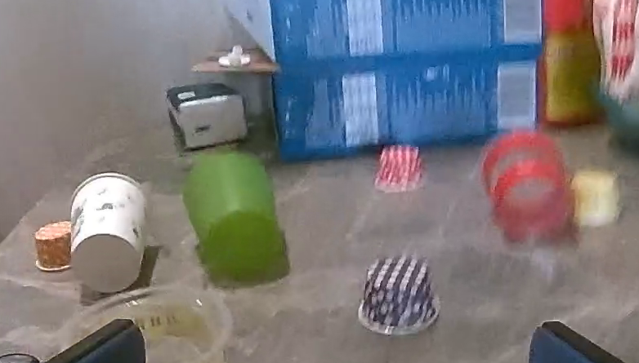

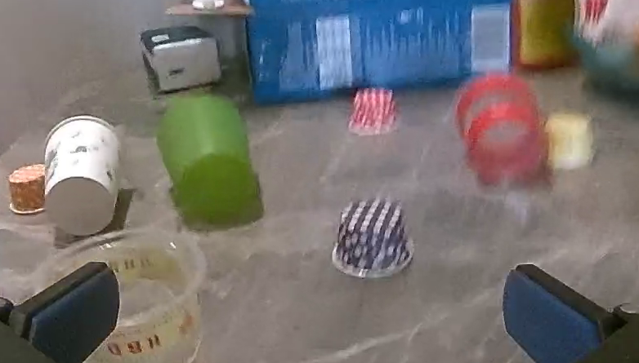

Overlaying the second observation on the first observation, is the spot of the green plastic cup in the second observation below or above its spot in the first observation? Above.
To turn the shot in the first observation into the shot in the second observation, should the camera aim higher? No.
